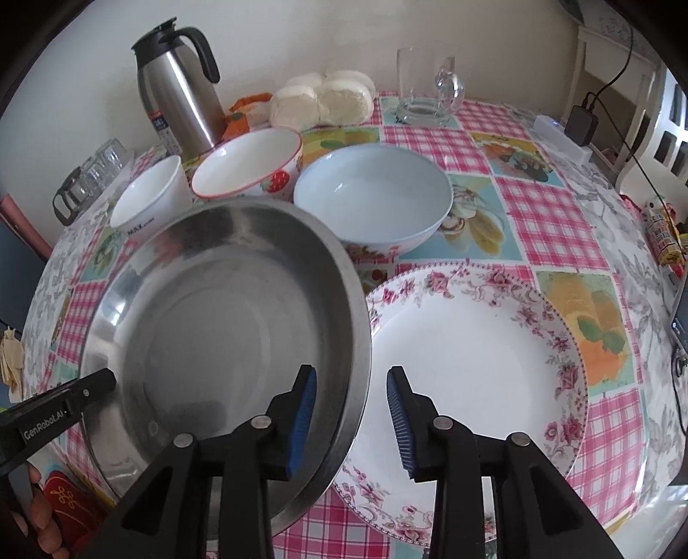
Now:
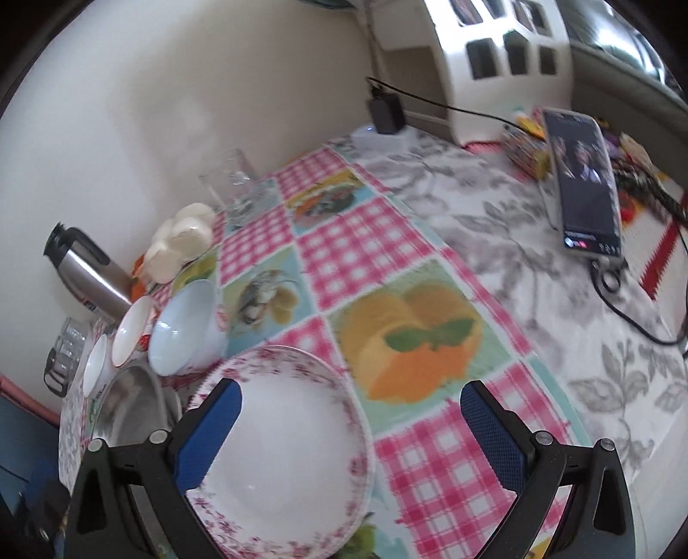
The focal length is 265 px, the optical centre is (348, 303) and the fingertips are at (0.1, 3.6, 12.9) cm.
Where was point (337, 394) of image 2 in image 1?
[560, 356]
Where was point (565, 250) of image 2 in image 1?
[669, 328]
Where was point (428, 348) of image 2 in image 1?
[601, 347]
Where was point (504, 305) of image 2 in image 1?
[638, 342]
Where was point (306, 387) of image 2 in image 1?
[524, 336]
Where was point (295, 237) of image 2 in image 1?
[492, 173]
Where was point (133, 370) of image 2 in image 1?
[256, 210]
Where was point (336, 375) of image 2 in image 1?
[568, 336]
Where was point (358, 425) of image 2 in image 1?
[576, 391]
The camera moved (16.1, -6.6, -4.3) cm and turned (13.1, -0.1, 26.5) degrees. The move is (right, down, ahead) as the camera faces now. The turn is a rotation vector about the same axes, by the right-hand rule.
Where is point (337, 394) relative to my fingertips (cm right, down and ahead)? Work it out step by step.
Match in image 1: (560, 356)
Lens distortion: too large to triangulate
Estimated depth ~ 17.5 cm
Right of the camera ~ -0.8 cm
Down from the camera ~ 6.3 cm
Offset = (right, down, depth) - fingertips = (-0.8, 6.3, 17.5) - (0.1, 3.6, 12.9) = (-0.9, 2.7, 4.6) cm
Between the fingers? no
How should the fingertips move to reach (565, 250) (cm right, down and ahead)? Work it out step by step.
Match in image 1: (669, 328)
Lens distortion: too large to triangulate
Estimated depth ~ 18.1 cm
Right of the camera ~ 20.1 cm
Down from the camera ~ -4.9 cm
Offset = (right, down, depth) - fingertips = (20.1, -4.9, 18.1) - (0.1, 3.6, 12.9) = (20.0, -8.5, 5.2) cm
Between the fingers? no
